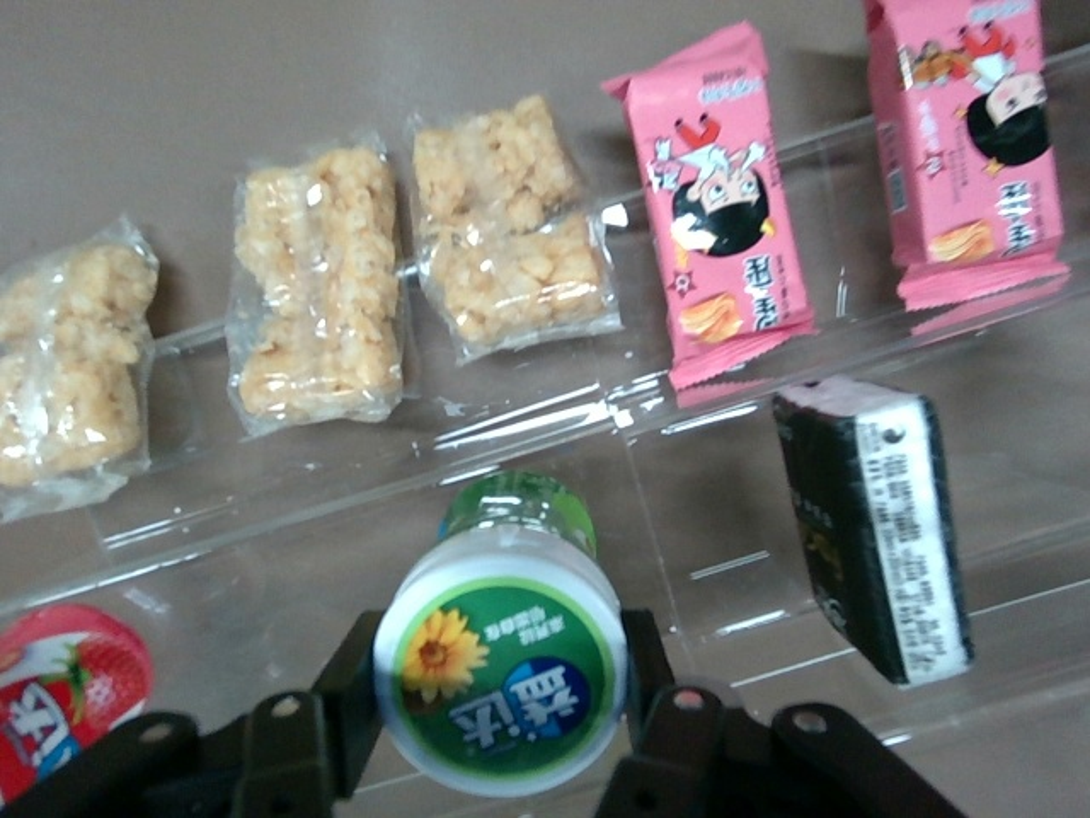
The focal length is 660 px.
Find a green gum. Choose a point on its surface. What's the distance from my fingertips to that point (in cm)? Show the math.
Where the fingertips would meet: at (511, 635), depth ~ 15.5 cm
Green gum: at (513, 501), depth ~ 18.6 cm
Ahead = object depth - fingertip depth = 18.6 - 15.5 = 3.1 cm
Right of the fingertips ~ -0.1 cm
Down from the fingertips ~ -2.7 cm
Distance = sqrt(ahead**2 + right**2 + down**2) = sqrt(3.1**2 + (-0.1)**2 + (-2.7)**2) = 4.1 cm
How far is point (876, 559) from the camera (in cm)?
16.5
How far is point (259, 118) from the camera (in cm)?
29.2
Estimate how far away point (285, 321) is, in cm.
25.8
